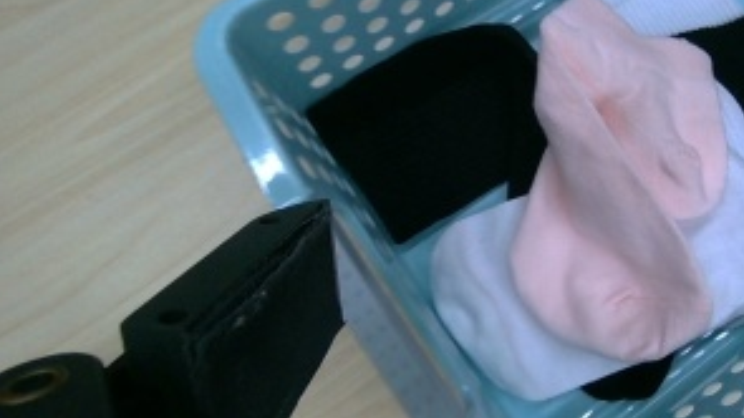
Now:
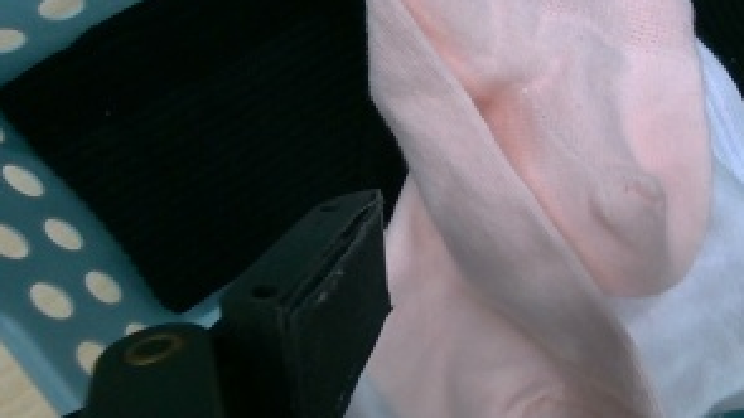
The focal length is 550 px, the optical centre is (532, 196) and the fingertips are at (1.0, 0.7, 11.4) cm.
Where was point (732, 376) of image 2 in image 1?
out of view
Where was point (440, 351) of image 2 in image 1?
[560, 269]
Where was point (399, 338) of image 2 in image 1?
[535, 261]
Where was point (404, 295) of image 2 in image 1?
[540, 232]
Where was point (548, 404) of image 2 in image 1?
[631, 300]
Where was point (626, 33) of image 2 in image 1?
[675, 72]
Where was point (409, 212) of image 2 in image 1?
[546, 177]
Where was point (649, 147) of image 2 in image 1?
[690, 132]
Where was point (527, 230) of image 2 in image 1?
[624, 176]
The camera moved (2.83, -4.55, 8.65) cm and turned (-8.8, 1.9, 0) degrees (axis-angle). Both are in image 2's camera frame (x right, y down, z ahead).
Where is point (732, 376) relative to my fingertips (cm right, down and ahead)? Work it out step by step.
Same point in image 1: out of view, so can't triangulate
Estimated depth: about 14.5 cm
Right of the camera = (x - centre x) * depth / focal length = (732 - 532) * 14.5 / 550 = 5.3 cm
Down from the camera = (y - centre y) * depth / focal length = (376 - 196) * 14.5 / 550 = 4.7 cm
From the fingertips = (right, down, depth) - fingertips = (5.3, 4.7, 14.5) - (1.0, 0.7, 11.4) = (4.3, 4.0, 3.1) cm
Between the fingers? no
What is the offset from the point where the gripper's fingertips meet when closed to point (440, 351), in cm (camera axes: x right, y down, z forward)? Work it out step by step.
Same point in image 1: (560, 269)
Lens distortion: small
With the camera's turn undone = (560, 269) rotated by (8.8, -1.9, 0) degrees = (542, 184)
Disparity in y = 184 - 351 = -167 px
Pixels from centre = 184 - 196 = -12 px
Depth = (focal length * move down - pixels from centre * move ahead) / disparity = (550 * (-4.55) - (-12) * 8.65) / (-167) = (-2502.5 - (-103.8)) / (-167) = -2398.7 / (-167) = 14.4 cm
Right of the camera = (x - centre x) * depth / focal length = (440 - 532) * 14.4 / 550 = -2.4 cm
Down from the camera = (y - centre y) * depth / focal length = (351 - 196) * 14.4 / 550 = 4.1 cm
From the fingertips = (right, down, depth) - fingertips = (-2.4, 4.1, 14.4) - (1.0, 0.7, 11.4) = (-3.4, 3.4, 3.0) cm
Between the fingers? no
